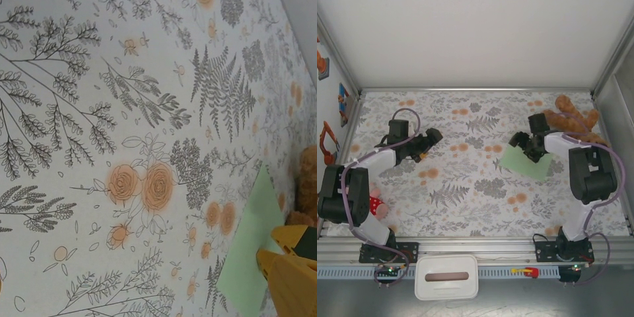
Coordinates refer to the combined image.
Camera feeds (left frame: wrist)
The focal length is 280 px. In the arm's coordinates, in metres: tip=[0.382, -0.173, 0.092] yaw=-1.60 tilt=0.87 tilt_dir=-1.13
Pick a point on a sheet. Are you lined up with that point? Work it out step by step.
Sheet: pixel (253, 245)
Going straight down, the gripper lands at: (25, 224)
Gap right in the image ≈ 0.344 m
Gap up in the image ≈ -0.111 m
Image right, in the arm's axes = (cos(yaw), sin(yaw)) = (cos(-1.60), sin(-1.60)) = (-0.029, -1.000)
Image up, in the arm's axes = (-sin(yaw), cos(yaw)) = (1.000, -0.029)
Move = gap right · image right + gap up · image up = 0.344 · (-0.029, -1.000) + (-0.111) · (1.000, -0.029) = (-0.121, -0.341) m
Goal = tip + move = (0.382, -0.173) + (-0.121, -0.341) = (0.261, -0.514) m
Length of the move = √((-0.121)² + (-0.341)²) = 0.362 m
Lined up (within 0.02 m)? 0.362 ≥ 0.02, so no
